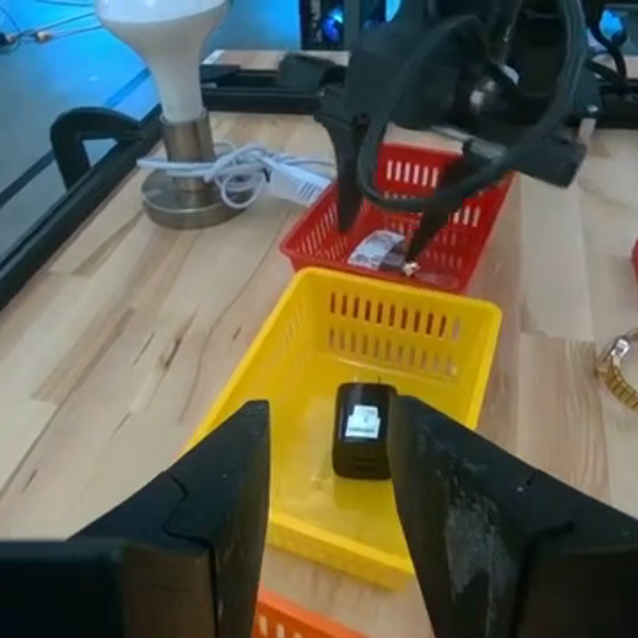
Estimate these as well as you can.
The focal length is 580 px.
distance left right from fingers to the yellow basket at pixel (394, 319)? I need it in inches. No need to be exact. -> 2 inches to the right.
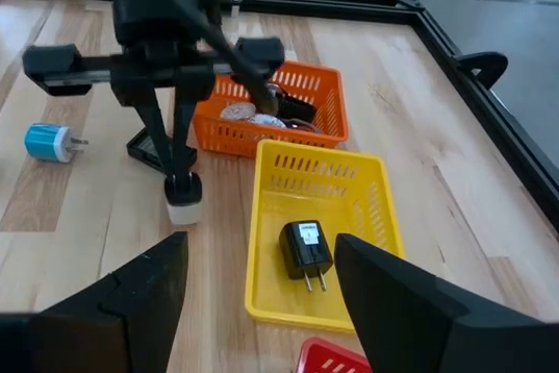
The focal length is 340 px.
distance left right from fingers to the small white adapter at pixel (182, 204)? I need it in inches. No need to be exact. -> 2 inches to the left.
